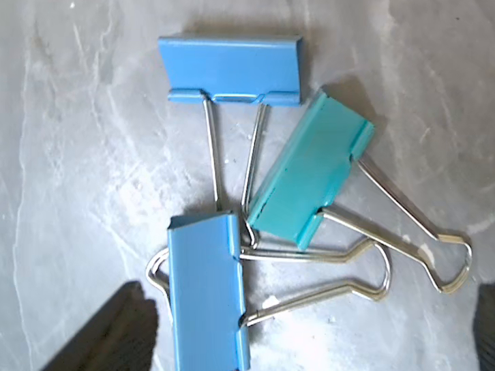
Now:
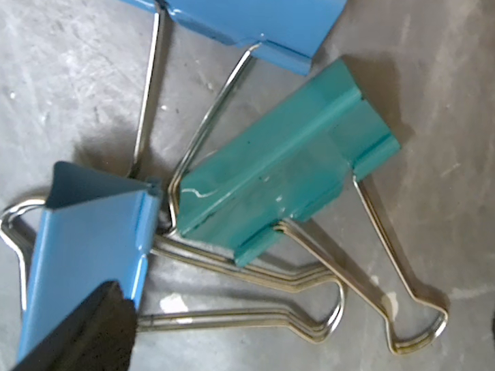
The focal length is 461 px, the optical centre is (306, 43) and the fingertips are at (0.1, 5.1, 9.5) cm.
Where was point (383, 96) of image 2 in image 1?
[358, 102]
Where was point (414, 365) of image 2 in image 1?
[465, 302]
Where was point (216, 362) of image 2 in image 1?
[316, 345]
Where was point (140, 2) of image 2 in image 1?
[193, 97]
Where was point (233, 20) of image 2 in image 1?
[247, 87]
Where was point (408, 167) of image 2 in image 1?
[395, 144]
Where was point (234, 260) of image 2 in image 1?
[298, 247]
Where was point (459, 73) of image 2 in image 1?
[400, 67]
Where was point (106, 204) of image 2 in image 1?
[203, 225]
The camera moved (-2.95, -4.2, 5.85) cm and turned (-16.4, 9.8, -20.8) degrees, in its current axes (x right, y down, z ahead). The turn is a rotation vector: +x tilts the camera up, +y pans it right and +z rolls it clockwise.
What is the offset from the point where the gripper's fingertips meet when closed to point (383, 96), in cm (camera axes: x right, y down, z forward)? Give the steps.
In image 1: (358, 102)
Lens distortion: small
With the camera's turn undone = (358, 102) rotated by (16.4, -9.8, 20.8) degrees = (280, -28)
Parallax in y = -28 - 96 = -124 px
Pixels from centre = -28 - 43 = -71 px
Depth = (focal length · move down - pixels from centre · move ahead) / parallax = (461 · (-4.2) - (-71) · 5.85) / (-124) = (-1936.2 - (-415.35)) / (-124) = -1520.85 / (-124) = 12.3 cm
Right of the camera = (x - centre x) · depth / focal length = (383 - 306) · 12.3 / 461 = 2.1 cm
Down from the camera = (y - centre y) · depth / focal length = (96 - 43) · 12.3 / 461 = 1.4 cm
Offset = (right, down, depth) - fingertips = (2.1, 1.4, 12.3) - (0.1, 5.1, 9.5) = (2.0, -3.7, 2.8) cm
If I closed now, would that point be between the fingertips? no
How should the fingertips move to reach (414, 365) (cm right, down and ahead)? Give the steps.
In image 1: (465, 302)
Lens distortion: small
With the camera's turn undone = (465, 302) rotated by (16.4, -9.8, 20.8) degrees = (304, 166)
Parallax in y = 166 - 365 = -199 px
Pixels from centre = 166 - 43 = 123 px
Depth = (focal length · move down - pixels from centre · move ahead) / parallax = (461 · (-4.2) - 123 · 5.85) / (-199) = (-1936.2 - 719.55) / (-199) = -2655.75 / (-199) = 13.3 cm
Right of the camera ≈ 3.1 cm
Down from the camera ≈ 8.6 cm
Offset = (right, down, depth) - fingertips = (3.1, 8.6, 13.3) - (0.1, 5.1, 9.5) = (3.0, 3.5, 3.8) cm
If I closed now, would that point be between the fingertips? no
